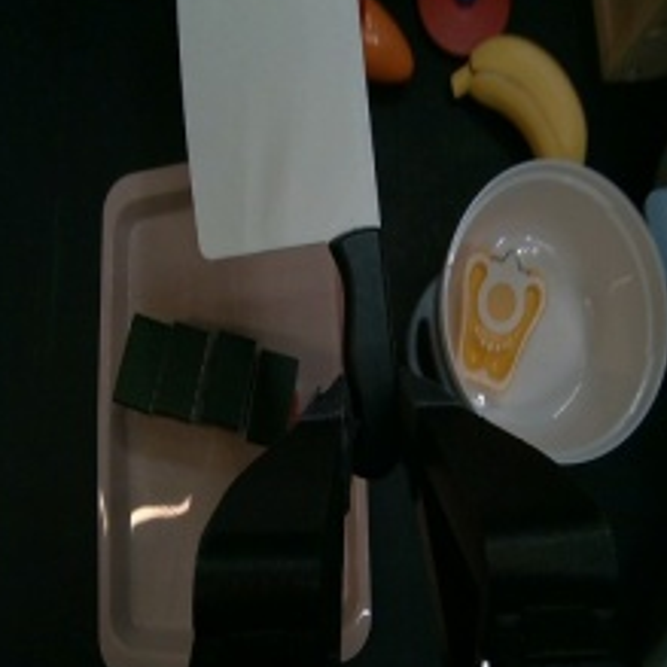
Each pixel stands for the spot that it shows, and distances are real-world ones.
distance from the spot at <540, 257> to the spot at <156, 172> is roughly 9.2 in
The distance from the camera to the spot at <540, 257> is 10.8 in.
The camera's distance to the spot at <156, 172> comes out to 11.7 in.
